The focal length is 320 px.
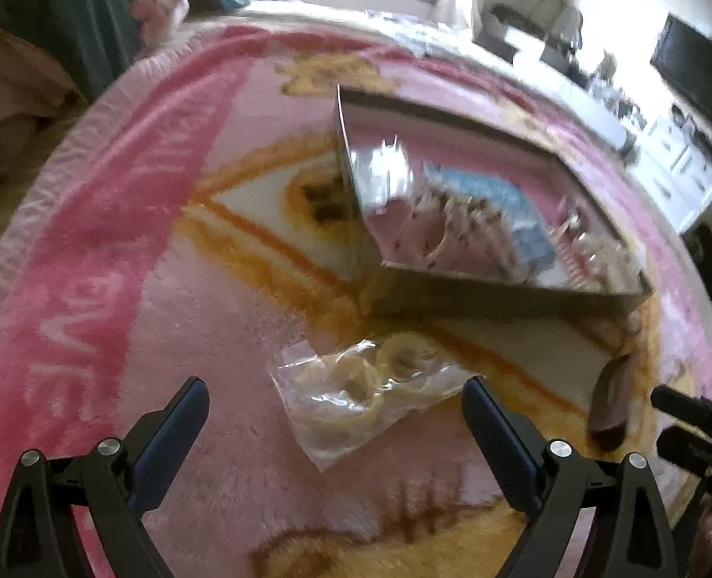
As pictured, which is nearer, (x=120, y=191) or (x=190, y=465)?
(x=190, y=465)

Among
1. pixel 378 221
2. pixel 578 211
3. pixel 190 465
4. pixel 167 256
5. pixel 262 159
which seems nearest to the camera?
pixel 190 465

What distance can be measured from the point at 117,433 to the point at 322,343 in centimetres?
10.8

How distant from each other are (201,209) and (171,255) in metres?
0.04

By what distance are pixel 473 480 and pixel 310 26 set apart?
994 millimetres

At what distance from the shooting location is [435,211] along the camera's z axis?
0.18 m

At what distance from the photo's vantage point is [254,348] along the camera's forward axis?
142mm

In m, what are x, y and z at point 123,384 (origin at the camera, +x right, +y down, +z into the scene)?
(-0.106, 0.044, 0.114)

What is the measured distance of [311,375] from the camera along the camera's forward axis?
0.424ft

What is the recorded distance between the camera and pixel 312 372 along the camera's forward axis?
0.13 m

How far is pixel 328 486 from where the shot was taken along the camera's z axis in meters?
0.11

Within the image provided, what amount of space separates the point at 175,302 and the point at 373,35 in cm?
92.6

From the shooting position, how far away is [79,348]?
0.376 ft

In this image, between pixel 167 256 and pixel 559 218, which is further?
pixel 559 218

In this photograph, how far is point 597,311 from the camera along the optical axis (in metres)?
0.21

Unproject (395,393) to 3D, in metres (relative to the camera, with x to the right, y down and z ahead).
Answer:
(0.016, 0.043, 0.126)

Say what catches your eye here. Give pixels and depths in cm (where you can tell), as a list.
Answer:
- brown stitched strap (612, 402)
- dark TV (701, 89)
- dark shallow box (505, 296): 16.1 cm

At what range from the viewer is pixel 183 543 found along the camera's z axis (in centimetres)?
8.3
